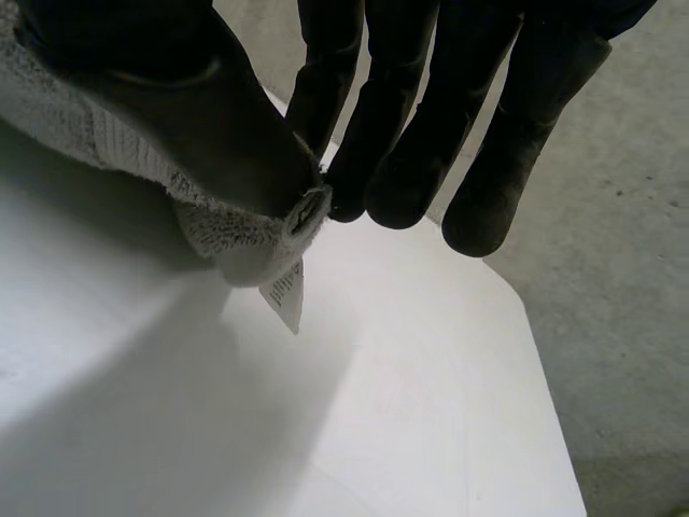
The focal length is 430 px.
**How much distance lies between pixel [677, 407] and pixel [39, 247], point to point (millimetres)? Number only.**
919

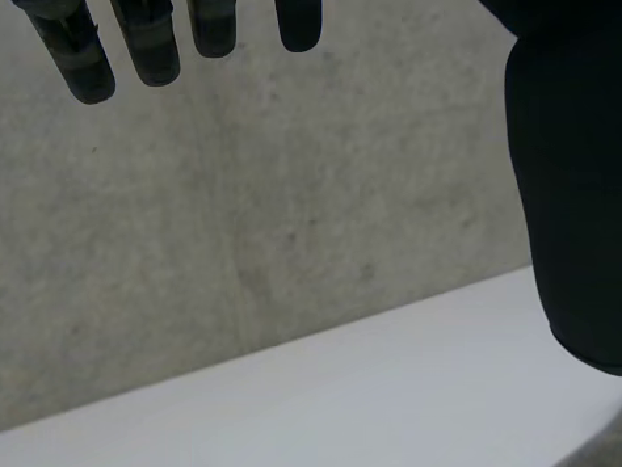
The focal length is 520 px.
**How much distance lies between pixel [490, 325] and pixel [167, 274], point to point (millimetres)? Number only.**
434

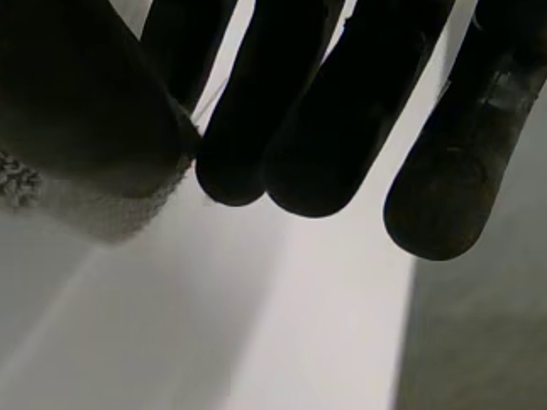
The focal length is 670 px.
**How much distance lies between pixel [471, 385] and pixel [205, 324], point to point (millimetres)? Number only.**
783

